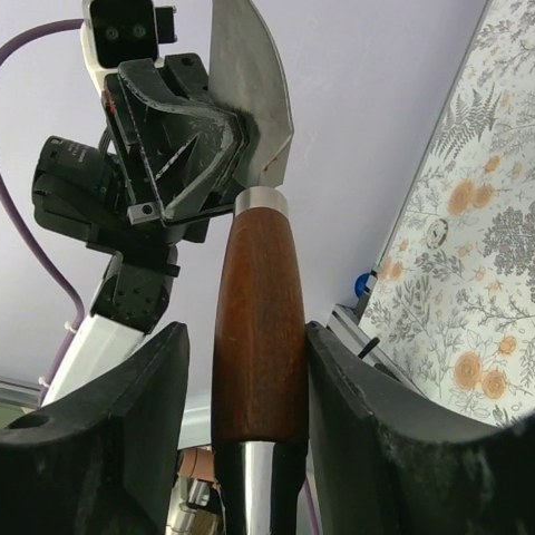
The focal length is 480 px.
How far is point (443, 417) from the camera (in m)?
0.075
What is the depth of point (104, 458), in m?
0.065
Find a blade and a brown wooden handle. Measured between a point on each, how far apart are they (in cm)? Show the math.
Blade: pixel (246, 71), depth ≈ 20.5 cm
Brown wooden handle: pixel (260, 365), depth ≈ 12.0 cm
Gap across the image ≈ 10.9 cm
Depth gap = 20.5 − 12.0 = 8.5 cm
Total distance = √(gap across the image² + depth gap²) = √(10.9² + 8.5²) = 13.8 cm
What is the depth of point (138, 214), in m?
0.277
